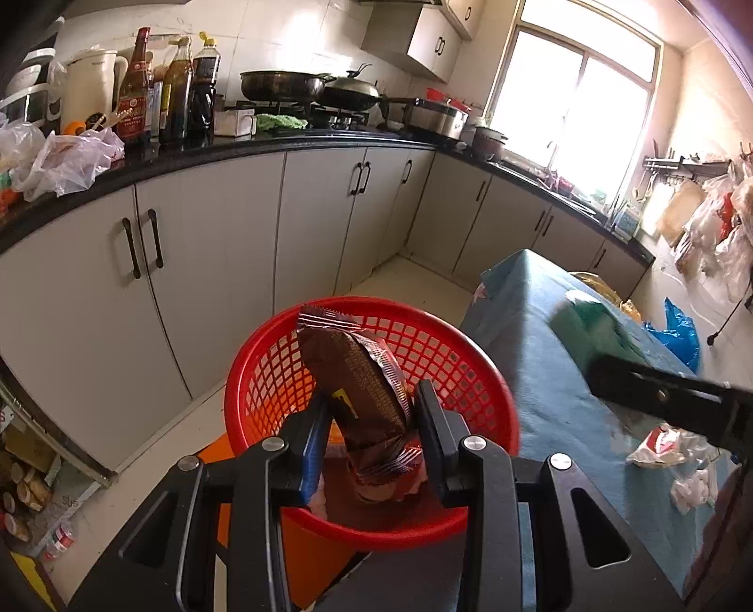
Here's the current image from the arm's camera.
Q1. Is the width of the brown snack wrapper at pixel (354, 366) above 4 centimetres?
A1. no

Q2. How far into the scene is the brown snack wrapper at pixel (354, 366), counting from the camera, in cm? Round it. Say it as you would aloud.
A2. ten centimetres

